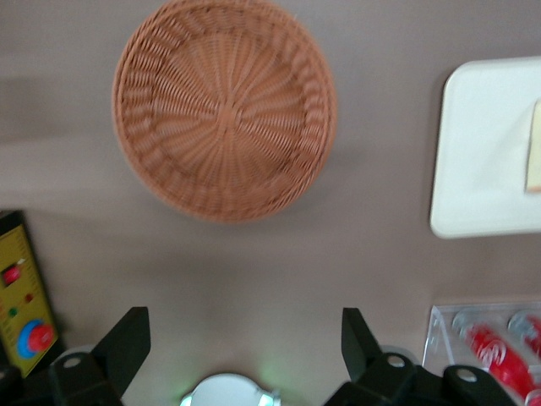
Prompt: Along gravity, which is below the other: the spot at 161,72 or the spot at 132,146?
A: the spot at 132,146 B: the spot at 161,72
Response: B

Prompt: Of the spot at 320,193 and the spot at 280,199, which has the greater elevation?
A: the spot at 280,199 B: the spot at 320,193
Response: A

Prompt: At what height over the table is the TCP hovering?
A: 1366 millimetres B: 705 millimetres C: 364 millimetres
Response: C

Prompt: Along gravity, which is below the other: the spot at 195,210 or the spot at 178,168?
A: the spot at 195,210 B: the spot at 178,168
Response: B

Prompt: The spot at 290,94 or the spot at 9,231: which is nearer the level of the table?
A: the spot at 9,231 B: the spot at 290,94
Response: B

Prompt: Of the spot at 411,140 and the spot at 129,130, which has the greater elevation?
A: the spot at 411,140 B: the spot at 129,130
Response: B

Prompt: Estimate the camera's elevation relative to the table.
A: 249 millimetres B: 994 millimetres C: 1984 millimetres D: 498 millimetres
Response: D

